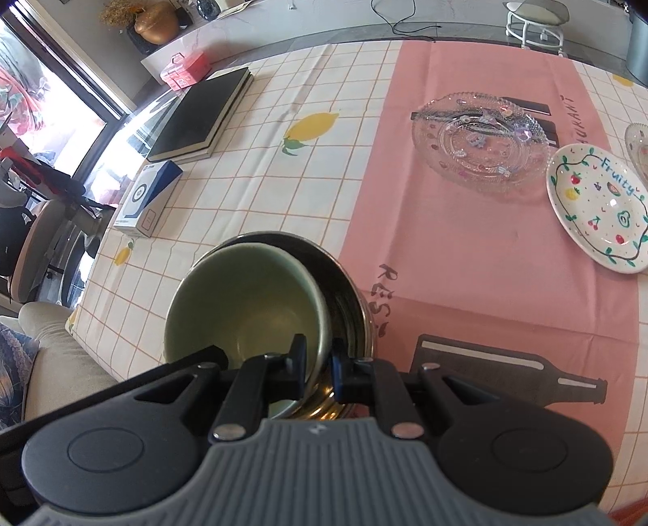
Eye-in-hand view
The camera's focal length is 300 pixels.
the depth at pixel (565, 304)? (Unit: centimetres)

18.6 cm

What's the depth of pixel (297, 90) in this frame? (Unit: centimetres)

40.2 cm

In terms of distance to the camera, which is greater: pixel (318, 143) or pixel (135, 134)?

pixel (135, 134)

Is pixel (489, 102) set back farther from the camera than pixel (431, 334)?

yes

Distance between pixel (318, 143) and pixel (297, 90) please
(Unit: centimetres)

14.3 cm

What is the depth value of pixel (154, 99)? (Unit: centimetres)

174.7 cm

